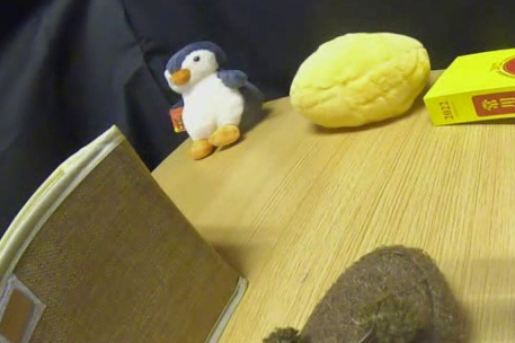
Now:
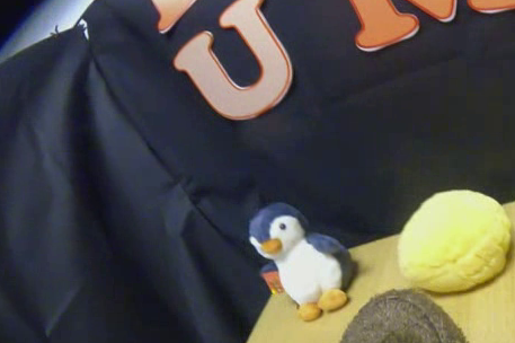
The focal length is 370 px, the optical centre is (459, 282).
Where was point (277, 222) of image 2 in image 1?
[193, 55]
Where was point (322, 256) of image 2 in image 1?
[228, 91]
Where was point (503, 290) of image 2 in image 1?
[397, 133]
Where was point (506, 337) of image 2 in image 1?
[374, 181]
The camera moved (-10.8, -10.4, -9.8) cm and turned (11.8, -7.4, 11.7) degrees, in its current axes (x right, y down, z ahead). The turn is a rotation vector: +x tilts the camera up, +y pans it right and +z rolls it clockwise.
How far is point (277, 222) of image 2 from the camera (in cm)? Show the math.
Match in image 1: (193, 55)
Lens distortion: too large to triangulate
Depth: about 54.8 cm
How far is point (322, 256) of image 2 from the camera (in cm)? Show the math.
Match in image 1: (228, 91)
Lens distortion: too large to triangulate
Depth: about 60.0 cm
